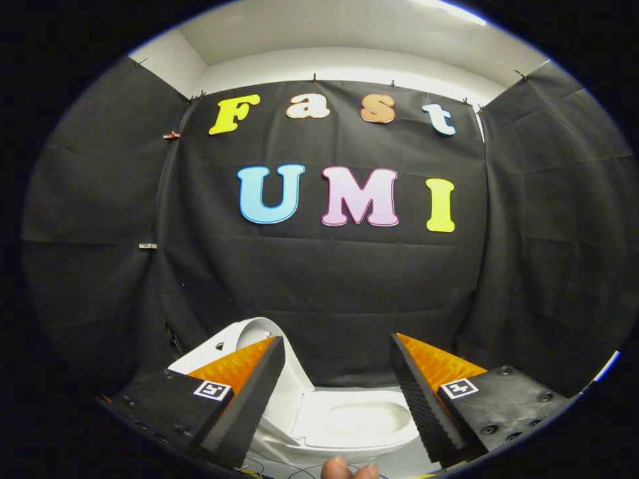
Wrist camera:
1. What's the distance from my viewpoint to the booth wall at (341,293)? Answer in a sentence.
The camera is separated from the booth wall at (341,293) by 93.4 cm.
2. Depth reading at the spot at (295,258)? Answer in a sentence.
In this image, the depth of the spot at (295,258) is roughly 94.7 cm.
3. Can you tell me whether the spot at (323,408) or the spot at (164,283) is closer to the camera? Answer in a sentence.
Measured from the camera, the closer of the spot at (323,408) and the spot at (164,283) is the spot at (323,408).
4. Compute the depth of the spot at (345,374) in camera coordinates. Answer in a sentence.
By my estimate, the spot at (345,374) is 95.2 cm from the camera.
5. The booth wall at (341,293) is how far from the spot at (395,169)? Answer in a sentence.
Measured in 3D, the distance from the spot at (395,169) to the booth wall at (341,293) is 72.5 cm.
